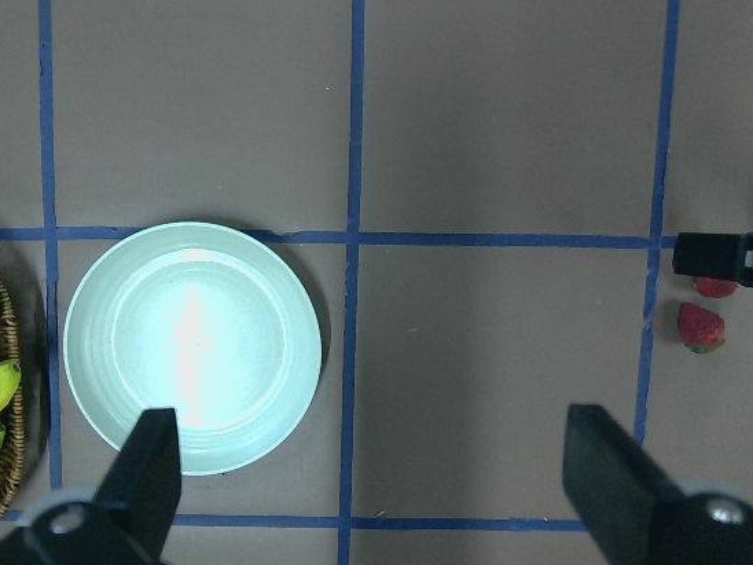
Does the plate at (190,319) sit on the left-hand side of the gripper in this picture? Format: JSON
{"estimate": true}
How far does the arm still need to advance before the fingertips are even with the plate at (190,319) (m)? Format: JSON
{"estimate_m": 0.341}
